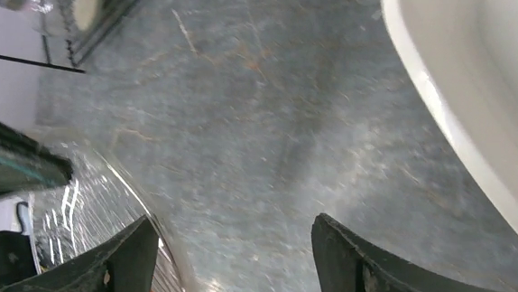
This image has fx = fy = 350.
(1) Would the hand remain short of the white basin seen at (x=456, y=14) following a 300 millimeters forward move along its axis?
Solution: No.
(2) I need to line up with the white basin. How far sideways? Roughly is fine.
Solution: Right: 136 millimeters.
